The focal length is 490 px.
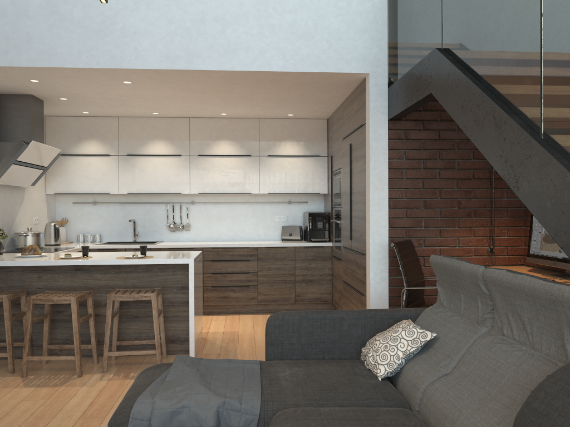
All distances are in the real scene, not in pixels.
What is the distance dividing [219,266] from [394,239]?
243cm

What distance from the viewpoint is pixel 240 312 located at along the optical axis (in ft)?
19.5

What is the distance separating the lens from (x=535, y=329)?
188cm

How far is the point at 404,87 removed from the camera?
375 centimetres

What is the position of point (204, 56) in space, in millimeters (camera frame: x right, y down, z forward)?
(-664, -1290, 4049)

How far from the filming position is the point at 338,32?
4141 mm

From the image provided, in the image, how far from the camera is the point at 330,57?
13.6 feet

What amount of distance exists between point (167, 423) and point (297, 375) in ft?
2.25

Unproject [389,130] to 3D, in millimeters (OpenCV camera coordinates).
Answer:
(884, -700, 4183)

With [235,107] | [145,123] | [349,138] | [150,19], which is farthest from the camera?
[145,123]

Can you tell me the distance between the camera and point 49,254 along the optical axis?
4.54 meters

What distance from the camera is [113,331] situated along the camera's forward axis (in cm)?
410

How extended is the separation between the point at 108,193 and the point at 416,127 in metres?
3.77

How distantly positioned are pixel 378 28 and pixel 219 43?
52.7 inches

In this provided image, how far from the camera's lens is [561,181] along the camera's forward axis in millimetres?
1895

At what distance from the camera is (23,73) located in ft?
13.6

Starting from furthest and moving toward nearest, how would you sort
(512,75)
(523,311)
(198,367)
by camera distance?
(198,367) → (512,75) → (523,311)

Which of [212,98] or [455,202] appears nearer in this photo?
[455,202]

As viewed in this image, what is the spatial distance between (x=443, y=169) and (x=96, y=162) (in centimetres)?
407

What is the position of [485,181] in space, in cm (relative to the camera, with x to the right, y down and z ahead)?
(172, -28, 425)

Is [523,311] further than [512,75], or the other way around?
[512,75]

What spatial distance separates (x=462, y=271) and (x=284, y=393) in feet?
3.39

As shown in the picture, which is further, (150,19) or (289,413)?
(150,19)
